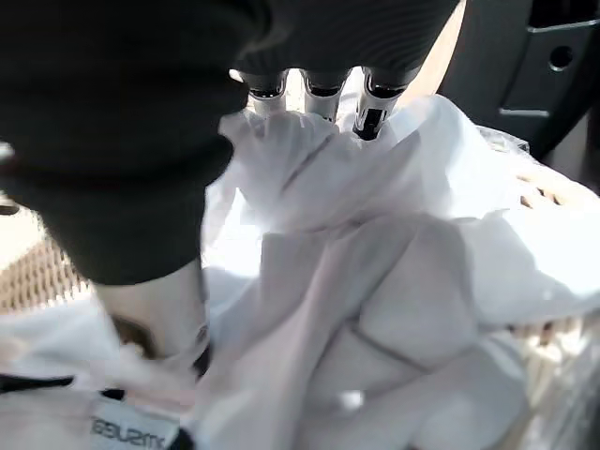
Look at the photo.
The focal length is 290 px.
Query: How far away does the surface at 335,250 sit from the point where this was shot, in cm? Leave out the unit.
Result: 12.4
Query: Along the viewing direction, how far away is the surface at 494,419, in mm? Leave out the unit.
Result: 104
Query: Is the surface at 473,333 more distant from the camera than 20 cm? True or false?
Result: False.
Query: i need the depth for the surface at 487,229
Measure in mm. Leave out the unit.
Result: 124
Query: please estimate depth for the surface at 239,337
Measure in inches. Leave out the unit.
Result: 4.7
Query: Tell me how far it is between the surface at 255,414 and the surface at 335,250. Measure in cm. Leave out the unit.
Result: 6.8
